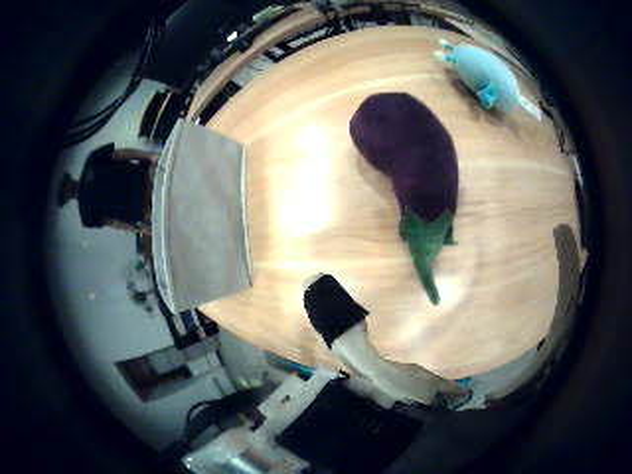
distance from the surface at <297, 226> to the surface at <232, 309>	30 centimeters
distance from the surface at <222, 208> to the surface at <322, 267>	20 centimeters
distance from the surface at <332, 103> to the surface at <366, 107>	13 centimeters
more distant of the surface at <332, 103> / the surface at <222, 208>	the surface at <222, 208>
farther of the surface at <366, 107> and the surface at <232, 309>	the surface at <232, 309>
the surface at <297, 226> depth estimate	23 centimeters
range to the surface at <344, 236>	19 centimeters
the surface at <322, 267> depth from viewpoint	21 centimeters
